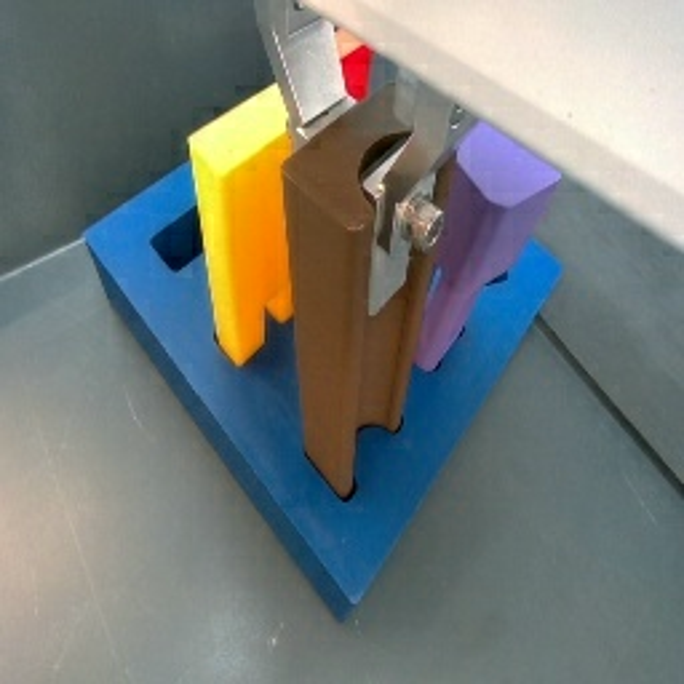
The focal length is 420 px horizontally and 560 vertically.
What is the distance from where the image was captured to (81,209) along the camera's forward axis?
311mm

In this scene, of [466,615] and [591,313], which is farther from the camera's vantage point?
[591,313]

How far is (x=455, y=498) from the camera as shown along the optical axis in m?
0.266

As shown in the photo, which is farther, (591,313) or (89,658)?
(591,313)

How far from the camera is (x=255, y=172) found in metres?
0.162

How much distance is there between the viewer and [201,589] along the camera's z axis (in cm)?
22.7

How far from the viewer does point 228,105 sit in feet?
1.159

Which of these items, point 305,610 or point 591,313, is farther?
point 591,313

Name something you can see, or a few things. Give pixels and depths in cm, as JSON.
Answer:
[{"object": "board", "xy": [236, 418], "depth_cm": 21.8}]

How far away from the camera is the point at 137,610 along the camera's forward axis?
21.9cm

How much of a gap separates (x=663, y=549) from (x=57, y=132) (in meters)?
0.453

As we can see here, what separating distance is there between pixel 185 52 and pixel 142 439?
0.218 m

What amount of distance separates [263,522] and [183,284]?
11.7cm

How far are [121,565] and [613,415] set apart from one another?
33.6cm

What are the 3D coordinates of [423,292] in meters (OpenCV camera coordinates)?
(0.034, -0.014, 0.161)

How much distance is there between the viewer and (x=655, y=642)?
24.3 centimetres

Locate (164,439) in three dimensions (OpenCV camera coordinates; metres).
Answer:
(-0.106, 0.046, 0.260)

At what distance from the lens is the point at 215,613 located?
0.223 metres
